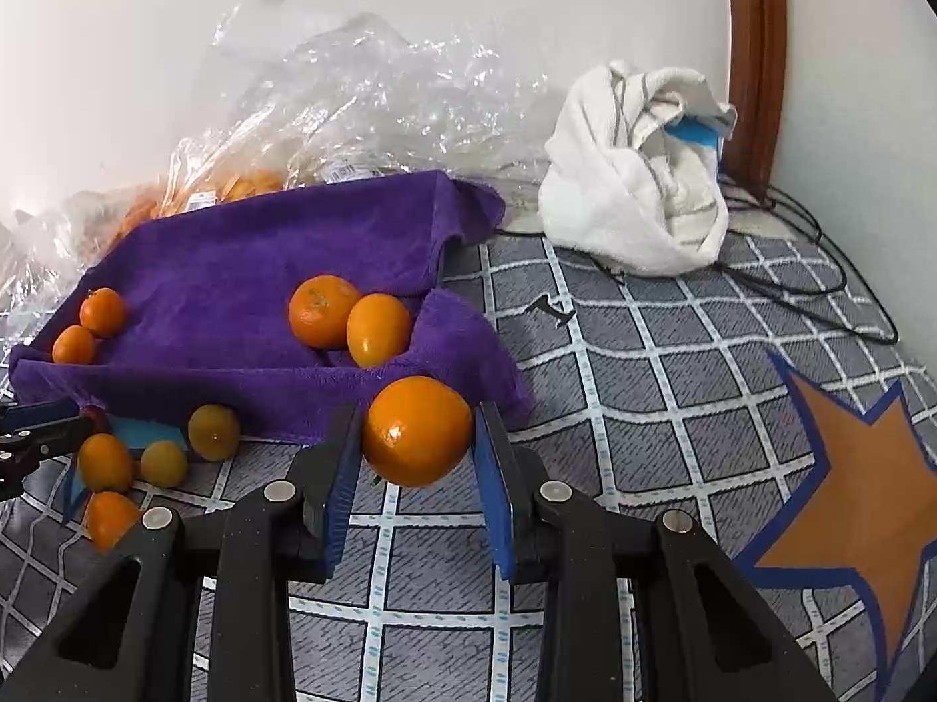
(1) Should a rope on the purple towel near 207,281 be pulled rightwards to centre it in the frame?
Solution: Yes.
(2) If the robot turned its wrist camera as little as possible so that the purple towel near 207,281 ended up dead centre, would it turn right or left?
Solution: Left.
